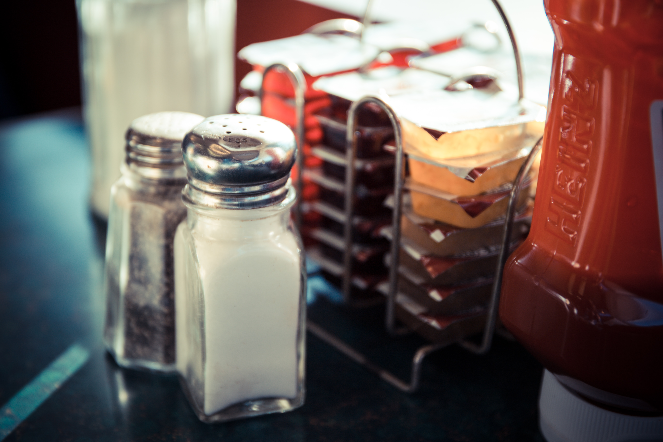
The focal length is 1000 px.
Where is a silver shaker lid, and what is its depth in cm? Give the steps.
Pixel: (240, 160)
Endpoints: (184, 158), (293, 161)
Span in pixels = √((293 − 184)² + (161 − 158)²) = 109 px
Actual span ≈ 3.5 cm
Depth = focal length × actual span / span in pixels = 1000 × 3.5 / 109 = 32.1 cm
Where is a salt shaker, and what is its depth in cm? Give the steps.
Pixel: (240, 270)
Endpoints: (238, 114), (240, 416)
Span in pixels = √((240 − 238)² + (416 − 114)²) = 302 px
Actual span ≈ 10.2 cm
Depth = focal length × actual span / span in pixels = 1000 × 10.2 / 302 = 33.8 cm
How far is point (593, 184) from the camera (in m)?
0.289
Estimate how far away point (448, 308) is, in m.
0.363
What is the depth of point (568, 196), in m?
0.298
